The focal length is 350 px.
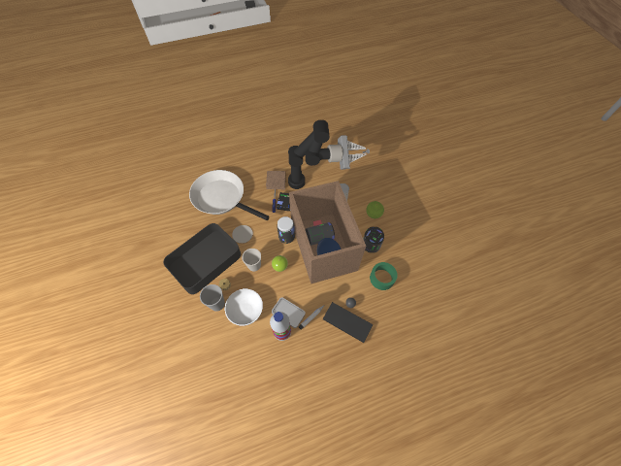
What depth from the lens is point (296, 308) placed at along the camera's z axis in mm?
1322

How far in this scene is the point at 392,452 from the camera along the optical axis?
1.097 m

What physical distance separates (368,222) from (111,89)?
1617mm

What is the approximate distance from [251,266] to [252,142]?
720 mm

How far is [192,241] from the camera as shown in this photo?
141.7 centimetres

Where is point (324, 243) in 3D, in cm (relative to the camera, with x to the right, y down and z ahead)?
(5.8, 4.2, 142.0)

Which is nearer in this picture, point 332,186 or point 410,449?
point 410,449

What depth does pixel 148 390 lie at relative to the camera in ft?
3.869

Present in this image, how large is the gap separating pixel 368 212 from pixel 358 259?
27.7 centimetres

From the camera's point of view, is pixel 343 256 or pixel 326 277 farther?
pixel 326 277

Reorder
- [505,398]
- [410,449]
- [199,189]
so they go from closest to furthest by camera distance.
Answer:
[410,449]
[505,398]
[199,189]

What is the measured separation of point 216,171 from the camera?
159.8 cm

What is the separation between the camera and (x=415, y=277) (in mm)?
1393

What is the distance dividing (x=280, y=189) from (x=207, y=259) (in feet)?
1.510

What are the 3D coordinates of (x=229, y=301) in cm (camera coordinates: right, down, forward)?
(-30.5, 25.8, 130.1)

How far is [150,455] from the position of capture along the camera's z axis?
3.568ft

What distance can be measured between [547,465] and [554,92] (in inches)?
73.33

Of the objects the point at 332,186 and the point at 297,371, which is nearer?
the point at 297,371

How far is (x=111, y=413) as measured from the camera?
114.5 cm

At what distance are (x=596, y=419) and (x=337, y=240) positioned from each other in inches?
42.23

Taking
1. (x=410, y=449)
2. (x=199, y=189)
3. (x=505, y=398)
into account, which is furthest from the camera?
(x=199, y=189)

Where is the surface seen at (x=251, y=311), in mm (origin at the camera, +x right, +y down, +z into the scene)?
(-223, 297, 1314)

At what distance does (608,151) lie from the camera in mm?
1734
